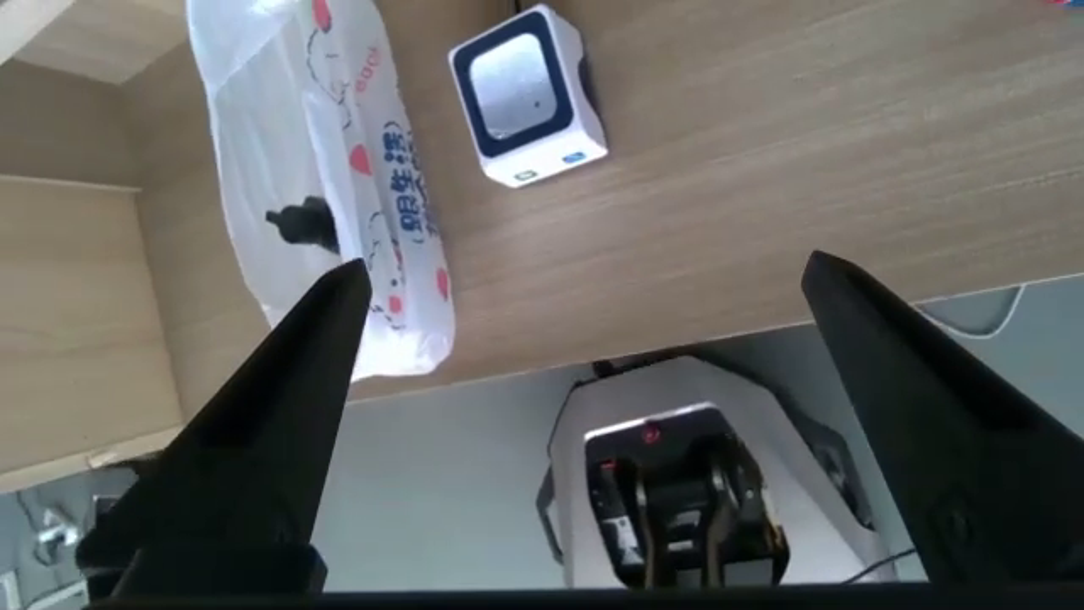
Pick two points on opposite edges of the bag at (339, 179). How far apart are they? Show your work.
Actual size ≈ 18.6 cm
Opposite edges: (222, 204), (416, 164)
Apparent size = √((416 − 222)² + (204 − 164)²) = 198 px
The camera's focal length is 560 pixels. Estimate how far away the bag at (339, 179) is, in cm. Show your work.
Depth = focal length × actual size ÷ apparent size = 560 × 18.6 ÷ 198 = 52.6 cm
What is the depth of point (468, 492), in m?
1.384
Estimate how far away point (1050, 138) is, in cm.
35.1
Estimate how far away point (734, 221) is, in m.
0.429
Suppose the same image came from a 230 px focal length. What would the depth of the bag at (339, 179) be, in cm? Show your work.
Depth = focal length × actual size ÷ apparent size = 230 × 18.6 ÷ 198 = 21.6 cm
